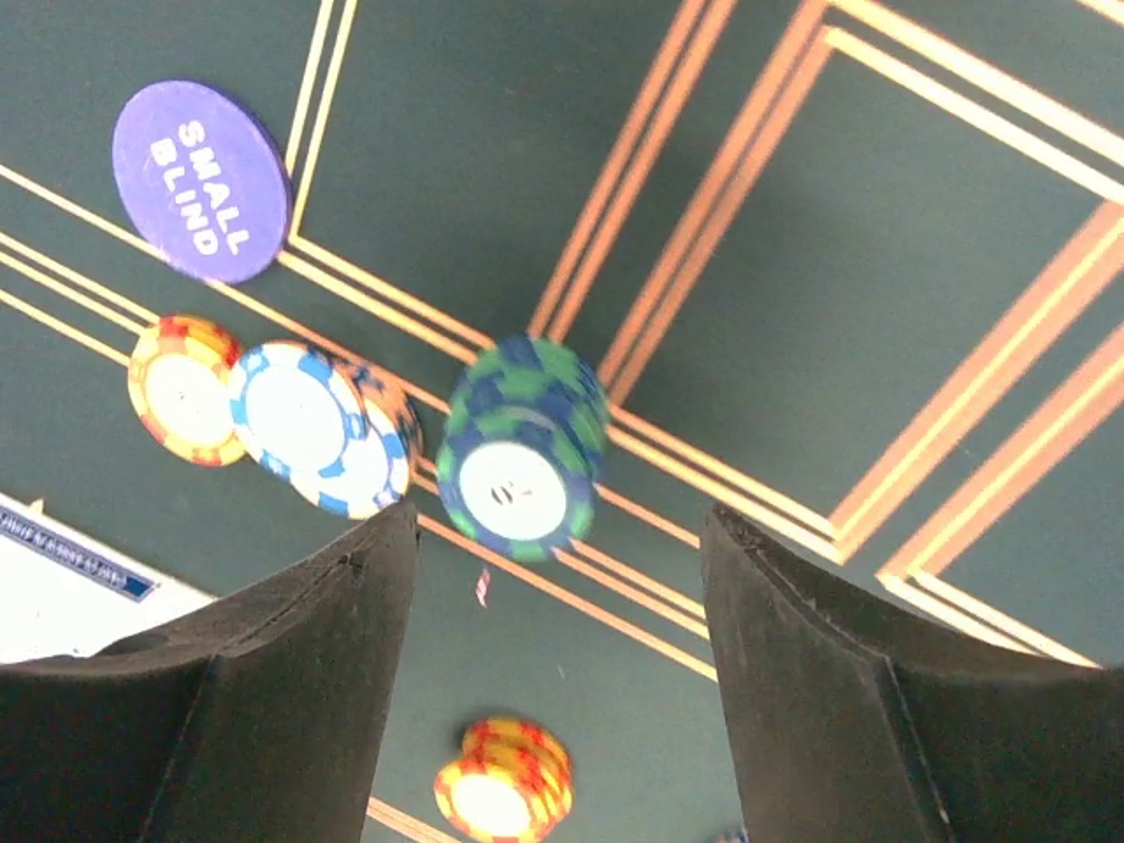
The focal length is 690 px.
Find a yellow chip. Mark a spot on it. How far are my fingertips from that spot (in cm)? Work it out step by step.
Where the fingertips would meet: pixel (555, 520), depth ≈ 14.9 cm
Yellow chip: pixel (181, 360), depth ≈ 18.7 cm
Forward = object depth - fingertip depth = 18.7 - 14.9 = 3.8 cm
Right of the fingertips ≈ -10.3 cm
Down from the fingertips ≈ -3.8 cm
Distance = √(forward² + right² + down²) = √(3.8² + (-10.3)² + (-3.8)²) = 11.6 cm
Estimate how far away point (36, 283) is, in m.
0.199
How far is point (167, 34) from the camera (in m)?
0.157
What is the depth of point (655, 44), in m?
0.137
